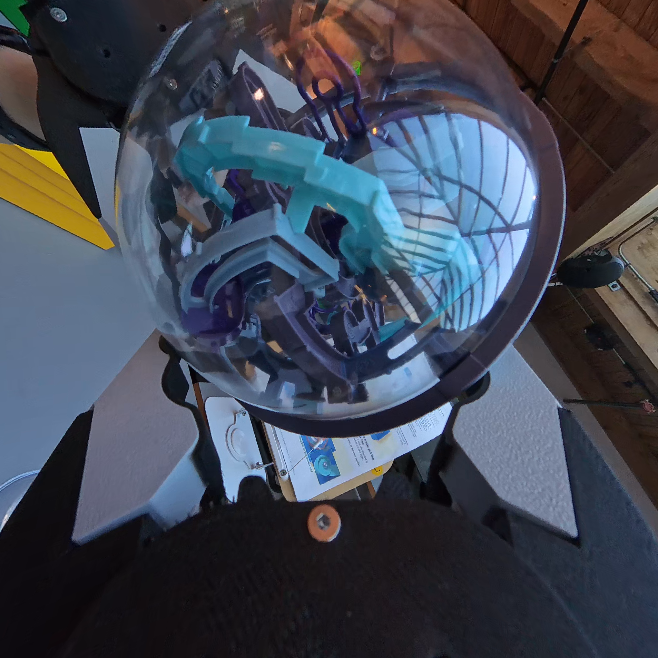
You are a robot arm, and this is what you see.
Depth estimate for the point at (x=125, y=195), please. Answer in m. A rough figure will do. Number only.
0.09
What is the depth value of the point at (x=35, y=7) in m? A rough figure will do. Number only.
0.12
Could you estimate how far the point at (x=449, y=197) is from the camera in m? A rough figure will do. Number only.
0.08
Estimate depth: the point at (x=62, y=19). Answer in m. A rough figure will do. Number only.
0.12
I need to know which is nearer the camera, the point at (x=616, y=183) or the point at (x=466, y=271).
point at (x=466, y=271)
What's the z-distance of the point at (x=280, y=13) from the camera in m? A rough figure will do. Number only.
0.08
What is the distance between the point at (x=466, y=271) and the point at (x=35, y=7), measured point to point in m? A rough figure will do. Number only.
0.21
